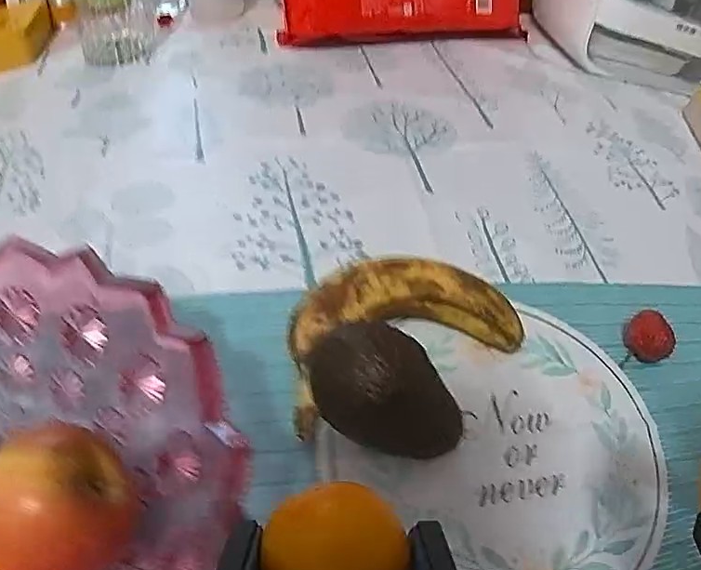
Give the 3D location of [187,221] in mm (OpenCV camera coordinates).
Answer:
(-108, -45, 373)

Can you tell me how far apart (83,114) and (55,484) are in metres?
0.382

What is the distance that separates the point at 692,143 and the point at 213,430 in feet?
2.005

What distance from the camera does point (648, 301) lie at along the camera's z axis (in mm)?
379

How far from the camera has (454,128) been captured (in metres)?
0.483

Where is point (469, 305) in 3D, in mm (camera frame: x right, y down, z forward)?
(67, 10, 319)

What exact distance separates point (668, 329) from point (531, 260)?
0.107 m

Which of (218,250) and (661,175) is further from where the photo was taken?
(661,175)

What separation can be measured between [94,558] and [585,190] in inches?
17.42

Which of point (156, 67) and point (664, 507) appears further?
point (156, 67)

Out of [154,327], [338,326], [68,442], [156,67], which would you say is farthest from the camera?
[156,67]

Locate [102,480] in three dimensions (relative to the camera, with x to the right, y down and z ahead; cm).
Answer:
(-9.5, 7.2, 19.5)

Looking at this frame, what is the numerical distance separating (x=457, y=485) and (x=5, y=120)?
1.605 feet

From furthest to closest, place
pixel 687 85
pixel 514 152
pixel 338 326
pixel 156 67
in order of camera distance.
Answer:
pixel 687 85, pixel 156 67, pixel 514 152, pixel 338 326

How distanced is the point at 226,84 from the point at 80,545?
0.426m

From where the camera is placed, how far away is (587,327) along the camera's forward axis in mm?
353

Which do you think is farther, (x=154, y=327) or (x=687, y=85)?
(x=687, y=85)

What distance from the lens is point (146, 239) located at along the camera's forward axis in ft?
1.178

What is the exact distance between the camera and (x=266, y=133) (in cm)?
44.7

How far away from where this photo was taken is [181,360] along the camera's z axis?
0.741 feet

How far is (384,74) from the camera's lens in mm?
535

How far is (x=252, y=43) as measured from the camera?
56.0cm

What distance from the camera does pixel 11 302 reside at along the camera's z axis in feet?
0.841
